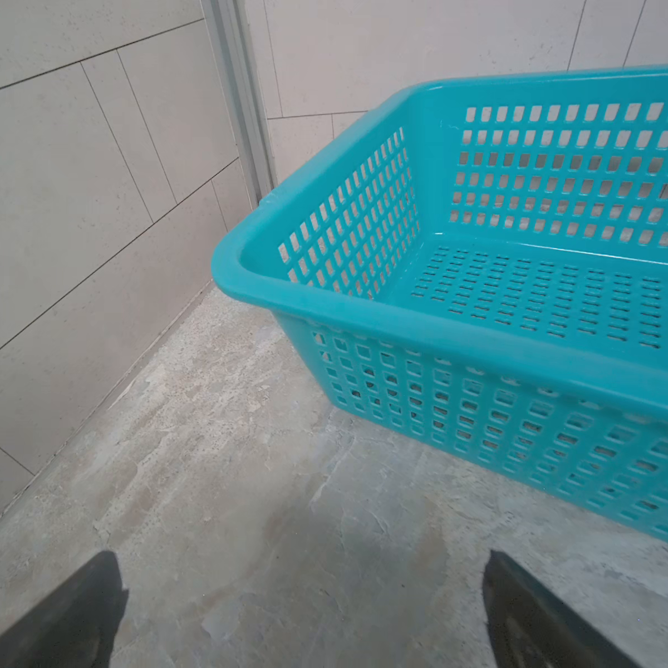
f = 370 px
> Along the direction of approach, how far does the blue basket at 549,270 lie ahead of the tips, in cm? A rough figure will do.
Still 21 cm.
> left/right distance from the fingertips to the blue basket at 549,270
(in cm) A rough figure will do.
I'd say 18 cm to the right.
